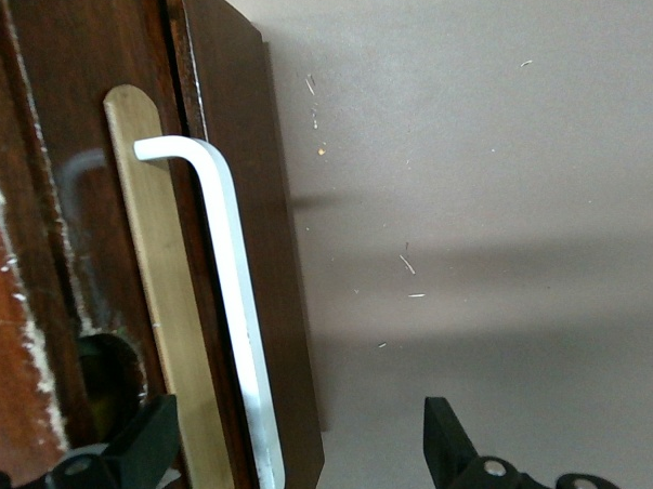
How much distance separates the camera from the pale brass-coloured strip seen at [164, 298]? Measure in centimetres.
15.8 centimetres
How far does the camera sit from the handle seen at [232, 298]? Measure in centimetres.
15.6 centimetres
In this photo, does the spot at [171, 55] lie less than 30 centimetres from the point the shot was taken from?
Yes
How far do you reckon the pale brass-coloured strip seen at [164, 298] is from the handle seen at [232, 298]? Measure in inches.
1.0 inches
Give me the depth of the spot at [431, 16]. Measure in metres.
0.263 metres
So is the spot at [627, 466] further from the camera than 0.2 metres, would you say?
Yes
